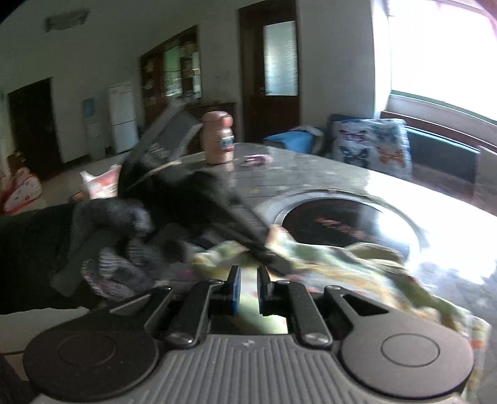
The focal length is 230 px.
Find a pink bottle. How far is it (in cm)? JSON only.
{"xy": [218, 138], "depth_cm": 63.5}
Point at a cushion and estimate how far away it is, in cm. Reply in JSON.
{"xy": [376, 145], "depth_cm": 144.5}
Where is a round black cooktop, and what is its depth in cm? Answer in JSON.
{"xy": [339, 222], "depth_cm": 36.6}
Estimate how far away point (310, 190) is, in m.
0.478
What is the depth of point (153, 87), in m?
3.935
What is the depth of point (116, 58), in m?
3.485
